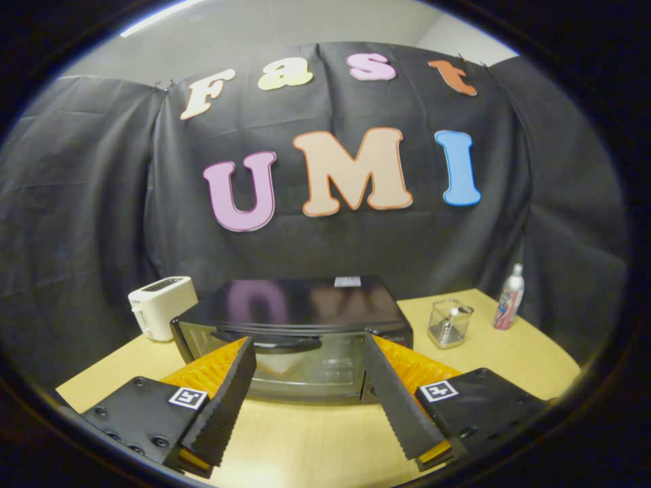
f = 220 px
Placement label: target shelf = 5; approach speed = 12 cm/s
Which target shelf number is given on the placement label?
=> Shelf 5
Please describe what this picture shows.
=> A gripper with two jaws faces a dark toaster oven on a light wooden table, with a white toaster, a small clear container and a bottle nearby, in front of a black curtain decorated with colorful letters.
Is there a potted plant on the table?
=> No, there is none.
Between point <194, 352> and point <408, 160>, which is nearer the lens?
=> Point <194, 352>, by the look of it.
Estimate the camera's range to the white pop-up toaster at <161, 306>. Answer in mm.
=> Somewhere near 486 millimetres.
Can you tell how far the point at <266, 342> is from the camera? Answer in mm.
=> Its depth is about 242 millimetres.
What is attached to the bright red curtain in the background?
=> The curtain is black; colorful letters are attached to it.
